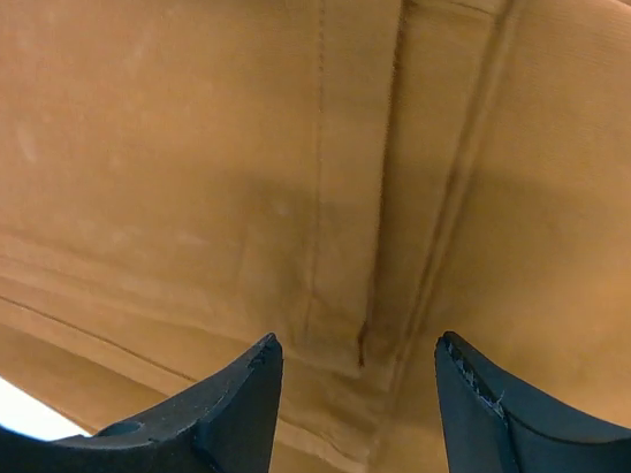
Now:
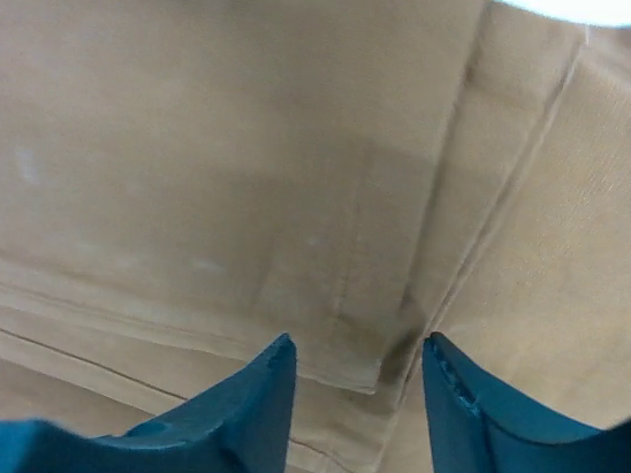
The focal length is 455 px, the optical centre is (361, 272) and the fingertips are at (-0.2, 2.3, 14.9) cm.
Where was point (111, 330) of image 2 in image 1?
[116, 306]
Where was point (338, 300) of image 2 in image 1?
[310, 274]
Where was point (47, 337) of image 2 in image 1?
[67, 315]
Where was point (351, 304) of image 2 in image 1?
[323, 278]
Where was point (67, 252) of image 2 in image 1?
[72, 230]
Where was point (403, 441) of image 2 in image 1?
[403, 425]
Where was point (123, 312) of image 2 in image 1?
[123, 288]
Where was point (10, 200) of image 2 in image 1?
[22, 182]
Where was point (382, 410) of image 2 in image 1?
[374, 392]
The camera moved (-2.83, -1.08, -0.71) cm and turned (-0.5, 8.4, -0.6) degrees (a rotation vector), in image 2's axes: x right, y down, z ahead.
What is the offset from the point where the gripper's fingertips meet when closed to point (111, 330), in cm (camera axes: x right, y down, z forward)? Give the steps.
Match in image 1: (116, 306)
Lens distortion: small
Corrected for the turn = (116, 306) rotated by (0.5, -8.4, 0.6) degrees = (22, 302)
Parallax in x = 22 - 111 = -89 px
Pixels from centre = 22 - 361 = -339 px
Depth = (focal length · move right - pixels from centre · move ahead) / parallax = (455 · (-2.83) - (-339) · (-0.71)) / (-89) = (-1287.65 - 240.69) / (-89) = -1528.34 / (-89) = 17.2 cm
Right of the camera = (x - centre x) · depth / focal length = (111 - 361) · 17.2 / 455 = -9.5 cm
Down from the camera = (y - centre y) · depth / focal length = (330 - 272) · 17.2 / 455 = 2.2 cm
From the fingertips = (right, down, depth) - fingertips = (-9.5, 2.2, 17.2) - (-0.2, 2.3, 14.9) = (-9.3, -0.1, 2.3) cm
Between the fingers? no
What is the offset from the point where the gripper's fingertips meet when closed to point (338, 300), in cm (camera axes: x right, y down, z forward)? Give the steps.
Match in image 1: (310, 274)
Lens distortion: small
Corrected for the turn = (310, 274) rotated by (0.5, -8.4, 0.6) degrees = (241, 269)
Parallax in x = 241 - 338 = -97 px
Pixels from centre = 241 - 361 = -120 px
Depth = (focal length · move right - pixels from centre · move ahead) / parallax = (455 · (-2.83) - (-120) · (-0.71)) / (-97) = (-1287.65 - 85.2) / (-97) = -1372.85 / (-97) = 14.2 cm
Right of the camera = (x - centre x) · depth / focal length = (338 - 361) · 14.2 / 455 = -0.7 cm
Down from the camera = (y - centre y) · depth / focal length = (300 - 272) · 14.2 / 455 = 0.9 cm
From the fingertips = (right, down, depth) - fingertips = (-0.7, 0.9, 14.2) - (-0.2, 2.3, 14.9) = (-0.5, -1.4, -0.7) cm
Between the fingers? maybe
